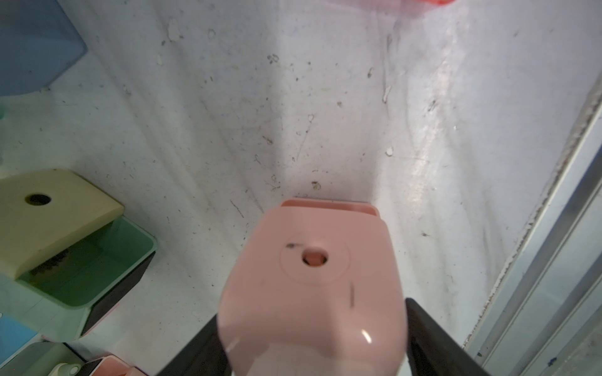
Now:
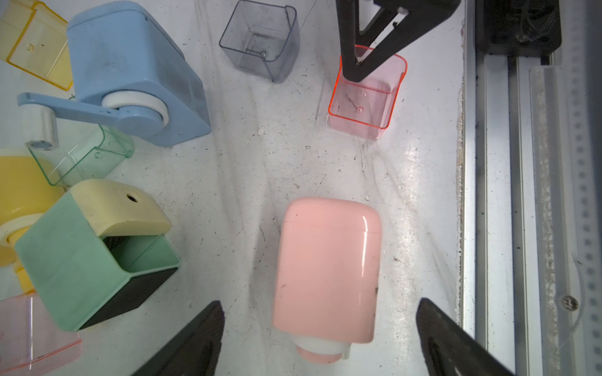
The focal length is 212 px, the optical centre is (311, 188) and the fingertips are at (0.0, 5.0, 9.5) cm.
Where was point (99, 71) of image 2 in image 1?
out of view
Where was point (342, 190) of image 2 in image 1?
[346, 142]
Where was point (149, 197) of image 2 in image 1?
[72, 174]
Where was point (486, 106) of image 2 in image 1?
out of view
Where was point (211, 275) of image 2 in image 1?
[196, 251]
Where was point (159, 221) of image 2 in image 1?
[99, 214]
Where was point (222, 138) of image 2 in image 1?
[113, 58]
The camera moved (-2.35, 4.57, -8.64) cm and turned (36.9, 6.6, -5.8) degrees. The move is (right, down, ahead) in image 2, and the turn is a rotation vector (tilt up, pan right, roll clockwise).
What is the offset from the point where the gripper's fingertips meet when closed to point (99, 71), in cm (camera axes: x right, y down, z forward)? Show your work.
Same point in image 1: out of view, so can't triangulate
Depth by eye ≈ 12.3 cm
Right of the camera ≈ -12.3 cm
Down from the camera ≈ -6.4 cm
Offset = (right, down, depth) − fingertips = (-12.3, -6.4, 12.3) − (0.0, 5.0, 9.5) = (-12.3, -11.4, 2.8) cm
Between the fingers? no
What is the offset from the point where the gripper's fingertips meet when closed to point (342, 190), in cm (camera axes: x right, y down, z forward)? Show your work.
Same point in image 1: (346, 142)
Lens distortion: small
Without the rotation = (346, 142) rotated by (-36.9, -6.6, 5.8) degrees = (319, 288)
Disparity in y = 288 − 190 = 98 px
Pixels from centre = 288 − 188 = 100 px
Depth = (focal length × move down − pixels from centre × move ahead) ÷ disparity = (212 × 4.57 − 100 × (-8.64)) ÷ 98 = (968.84 − (-864)) ÷ 98 = 1832.84 ÷ 98 = 18.7 cm
Right of the camera = (x − centre x) × depth ÷ focal length = (342 − 311) × 18.7 ÷ 212 = 2.7 cm
Down from the camera = (y − centre y) × depth ÷ focal length = (190 − 188) × 18.7 ÷ 212 = 0.2 cm
Offset = (right, down, depth) − fingertips = (2.7, 0.2, 18.7) − (0.0, 5.0, 9.5) = (2.7, -4.8, 9.2) cm
Between the fingers? no
